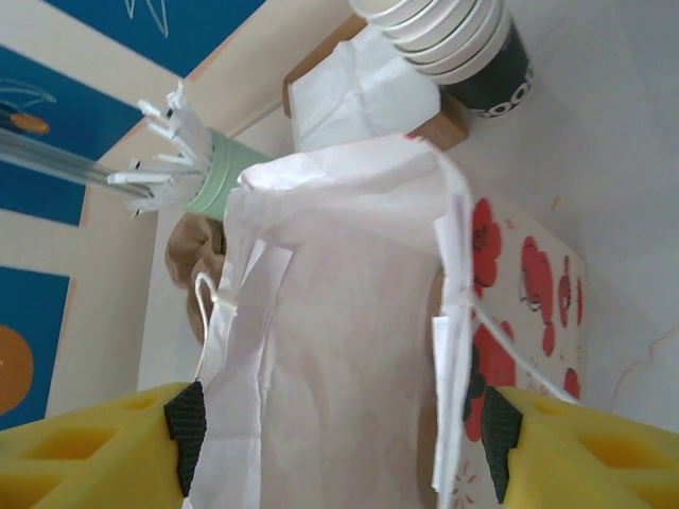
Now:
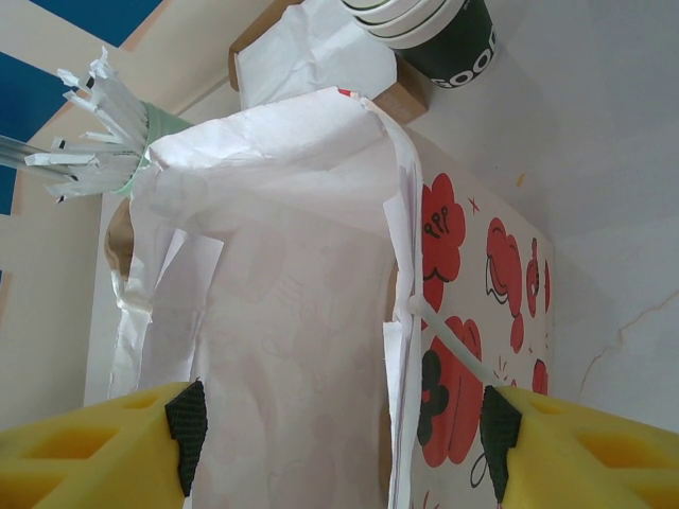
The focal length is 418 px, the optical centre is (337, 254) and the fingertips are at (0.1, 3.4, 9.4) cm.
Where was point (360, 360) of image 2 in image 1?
[401, 362]
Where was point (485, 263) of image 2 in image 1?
[518, 274]
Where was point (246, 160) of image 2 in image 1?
[321, 184]
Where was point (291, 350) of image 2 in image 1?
[341, 350]
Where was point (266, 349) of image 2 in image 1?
[321, 347]
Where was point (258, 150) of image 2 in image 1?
[331, 177]
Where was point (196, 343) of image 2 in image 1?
[266, 337]
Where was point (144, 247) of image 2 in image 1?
[233, 253]
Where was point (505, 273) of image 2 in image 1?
[538, 284]
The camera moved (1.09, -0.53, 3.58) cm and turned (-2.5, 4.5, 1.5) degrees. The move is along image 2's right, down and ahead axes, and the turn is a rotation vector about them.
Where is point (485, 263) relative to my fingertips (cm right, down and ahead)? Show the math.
Match in image 1: (518, 274)
Lens distortion: small
With the camera's turn undone = (518, 274) rotated by (2.5, -4.5, -1.5) degrees = (480, 251)
Disparity in y = 251 − 263 = -12 px
Pixels from centre = 251 − 254 = -3 px
Depth = (focal length × move down − pixels from centre × move ahead) ÷ disparity = (418 × (-0.53) − (-3) × 3.58) ÷ (-12) = (-221.54 − (-10.74)) ÷ (-12) = -210.8 ÷ (-12) = 17.6 cm
Right of the camera = (x − centre x) × depth ÷ focal length = (485 − 337) × 17.6 ÷ 418 = 6.2 cm
Down from the camera = (y − centre y) × depth ÷ focal length = (263 − 254) × 17.6 ÷ 418 = 0.4 cm
Offset = (right, down, depth) − fingertips = (6.2, 0.4, 17.6) − (0.1, 3.4, 9.4) = (6.1, -3.0, 8.2) cm
If I closed now, would that point be between the fingertips? no
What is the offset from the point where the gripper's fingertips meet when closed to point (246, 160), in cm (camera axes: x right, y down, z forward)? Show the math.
Match in image 1: (321, 184)
Lens distortion: small
With the camera's turn undone = (321, 184) rotated by (2.5, -4.5, -1.5) degrees = (286, 165)
Disparity in x = 286 − 246 = 40 px
Pixels from centre = 286 − 337 = -51 px
Depth = (focal length × move right − pixels from centre × move ahead) ÷ disparity = (418 × 1.09 − (-51) × 3.58) ÷ 40 = (455.62 − (-182.58)) ÷ 40 = 638.2 ÷ 40 = 16.0 cm
Right of the camera = (x − centre x) × depth ÷ focal length = (246 − 337) × 16.0 ÷ 418 = -3.5 cm
Down from the camera = (y − centre y) × depth ÷ focal length = (160 − 254) × 16.0 ÷ 418 = -3.6 cm
Offset = (right, down, depth) − fingertips = (-3.5, -3.6, 16.0) − (0.1, 3.4, 9.4) = (-3.6, -7.0, 6.6) cm
If I closed now, would that point be between the fingertips? no
